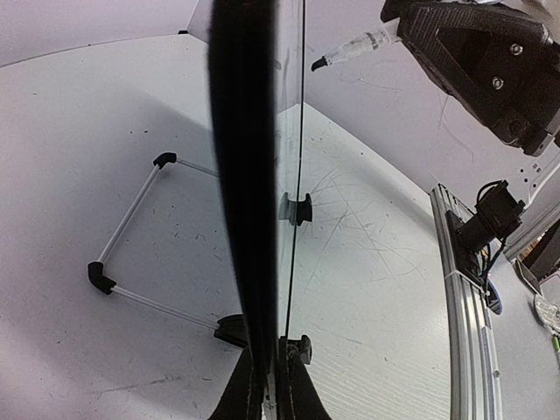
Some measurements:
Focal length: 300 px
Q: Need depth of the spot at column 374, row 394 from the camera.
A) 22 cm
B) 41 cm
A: A
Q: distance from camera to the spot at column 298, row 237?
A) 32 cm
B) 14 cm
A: A
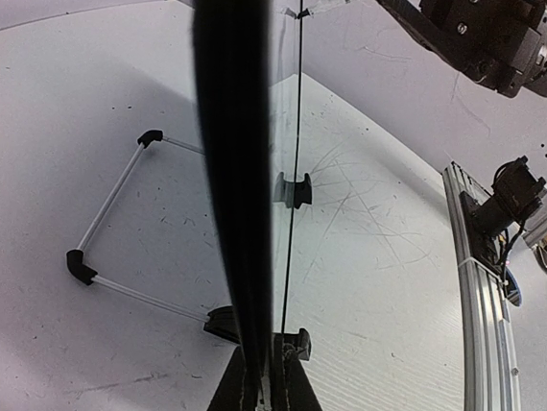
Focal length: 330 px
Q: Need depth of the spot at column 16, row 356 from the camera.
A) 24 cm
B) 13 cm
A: B
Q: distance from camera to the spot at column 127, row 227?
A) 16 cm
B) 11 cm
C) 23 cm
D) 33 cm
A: C
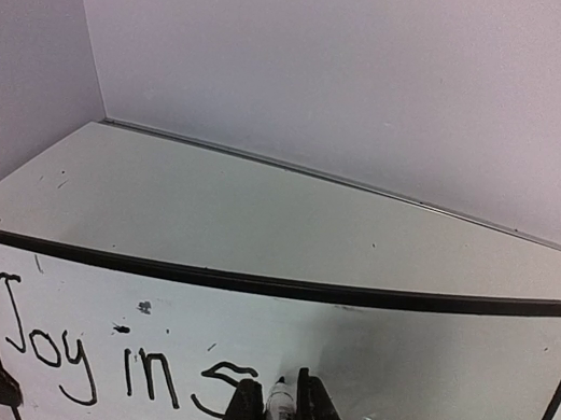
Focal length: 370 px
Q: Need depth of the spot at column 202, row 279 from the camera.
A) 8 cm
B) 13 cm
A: B
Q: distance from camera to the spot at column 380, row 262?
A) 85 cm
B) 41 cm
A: B
